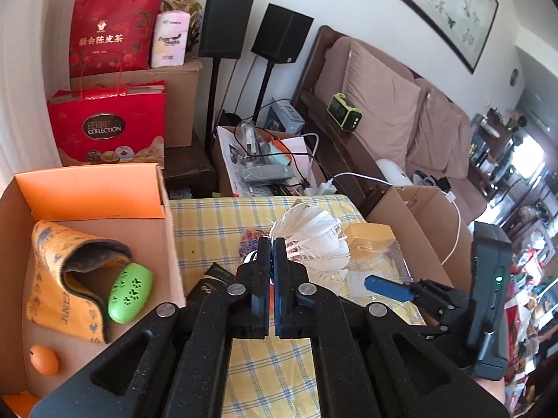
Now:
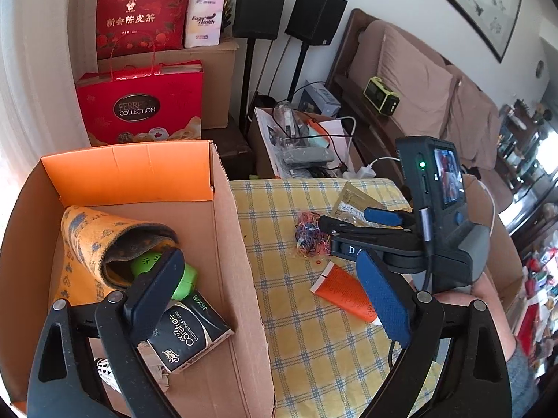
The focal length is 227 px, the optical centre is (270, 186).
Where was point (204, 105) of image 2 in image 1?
[168, 124]
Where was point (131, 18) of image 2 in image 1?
[101, 38]
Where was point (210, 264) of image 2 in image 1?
[160, 277]
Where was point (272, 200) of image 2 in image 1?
[220, 218]
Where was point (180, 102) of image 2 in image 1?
[144, 122]
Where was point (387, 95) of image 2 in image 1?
[349, 111]
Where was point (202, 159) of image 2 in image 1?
[152, 181]
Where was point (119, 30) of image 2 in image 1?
[91, 50]
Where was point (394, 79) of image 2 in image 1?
[358, 95]
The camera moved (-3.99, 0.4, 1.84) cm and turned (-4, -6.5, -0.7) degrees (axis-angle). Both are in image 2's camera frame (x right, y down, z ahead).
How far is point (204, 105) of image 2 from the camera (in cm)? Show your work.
Same point in image 1: (168, 124)
Lens distortion: too large to triangulate
Depth ~ 60.6 cm
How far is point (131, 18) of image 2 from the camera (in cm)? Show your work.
Same point in image 1: (101, 38)
Lens distortion: too large to triangulate
Depth ~ 33.2 cm
